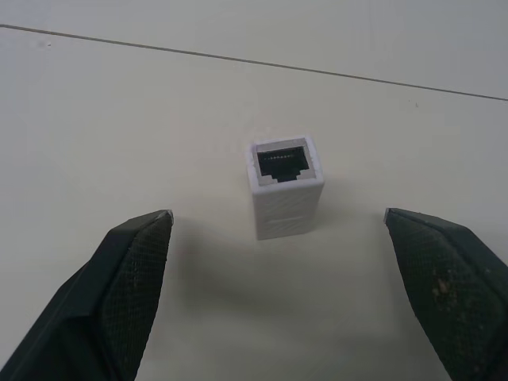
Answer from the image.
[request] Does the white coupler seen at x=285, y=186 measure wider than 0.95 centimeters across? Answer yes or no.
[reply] yes
